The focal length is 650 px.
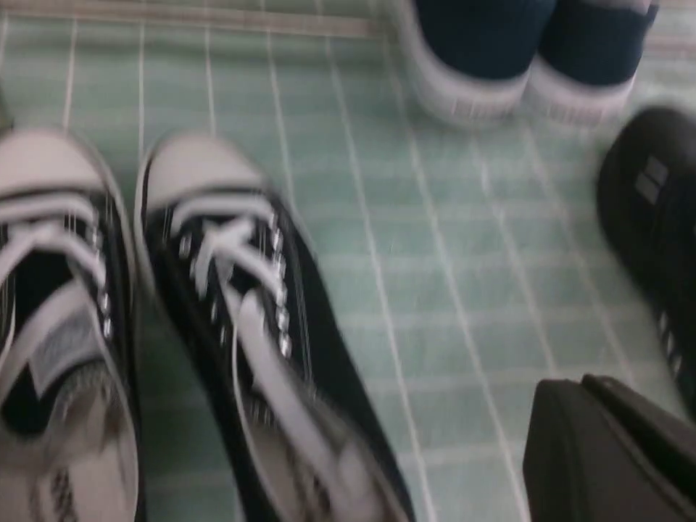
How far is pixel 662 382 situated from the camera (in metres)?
0.401

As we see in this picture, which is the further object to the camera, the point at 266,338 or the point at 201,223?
the point at 201,223

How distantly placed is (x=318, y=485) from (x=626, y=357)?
227 millimetres

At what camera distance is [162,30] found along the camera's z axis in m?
0.497

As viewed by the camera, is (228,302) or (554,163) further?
(554,163)

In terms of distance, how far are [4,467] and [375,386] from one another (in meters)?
0.185

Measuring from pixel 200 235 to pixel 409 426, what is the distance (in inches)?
5.92

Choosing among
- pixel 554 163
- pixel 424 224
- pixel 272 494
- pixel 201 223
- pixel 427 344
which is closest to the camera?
pixel 272 494

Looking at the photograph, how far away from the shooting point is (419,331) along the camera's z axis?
15.37 inches

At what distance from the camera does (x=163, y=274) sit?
12.83 inches

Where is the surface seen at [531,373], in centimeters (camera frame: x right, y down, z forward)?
(10.7, 6.6, 38.8)

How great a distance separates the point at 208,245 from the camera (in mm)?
307

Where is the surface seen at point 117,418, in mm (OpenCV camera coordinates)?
(-92, 63, 258)

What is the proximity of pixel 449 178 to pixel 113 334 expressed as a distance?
0.934 ft

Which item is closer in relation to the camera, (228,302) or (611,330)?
(228,302)

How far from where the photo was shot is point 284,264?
330 mm

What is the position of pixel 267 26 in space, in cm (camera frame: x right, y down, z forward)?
(-6.4, -18.7, 52.3)

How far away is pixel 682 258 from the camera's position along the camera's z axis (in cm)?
40.3

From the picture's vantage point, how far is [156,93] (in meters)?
0.458

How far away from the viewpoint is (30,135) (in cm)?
34.5

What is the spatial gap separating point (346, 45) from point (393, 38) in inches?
1.77

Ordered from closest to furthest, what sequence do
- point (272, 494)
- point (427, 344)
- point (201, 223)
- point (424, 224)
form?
point (272, 494) → point (201, 223) → point (427, 344) → point (424, 224)

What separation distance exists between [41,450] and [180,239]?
0.373 ft
